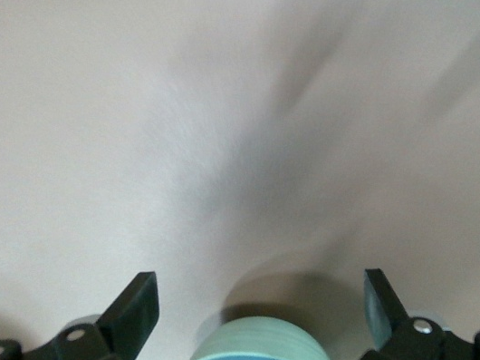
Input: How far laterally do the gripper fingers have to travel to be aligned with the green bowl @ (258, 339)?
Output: left: 0.9 centimeters
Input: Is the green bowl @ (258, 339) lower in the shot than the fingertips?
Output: yes
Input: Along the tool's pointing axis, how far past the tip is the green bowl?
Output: 8.9 centimeters
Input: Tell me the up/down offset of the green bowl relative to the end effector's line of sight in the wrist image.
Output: down: 9.7 centimeters
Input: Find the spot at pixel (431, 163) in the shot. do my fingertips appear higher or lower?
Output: lower
